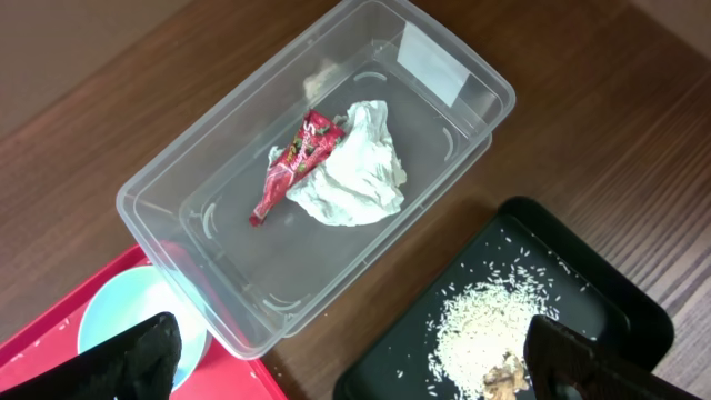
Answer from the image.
Side offset from my fingertips to the red wrapper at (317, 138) in centimeters? Roughly is fine. Say it as you would aloud.

four centimetres to the left

How far does the hand need to go straight ahead to be even with the black tray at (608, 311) in centimeters? Roughly is fine. Say it as you would aloud.

twenty-one centimetres

to reach the black tray do the jaws go right? Answer yes or no.

yes

How far is the red wrapper in front of your fingers, counting only the direction they point in centimeters? Roughly is fine. Say it as you would aloud.

thirty centimetres

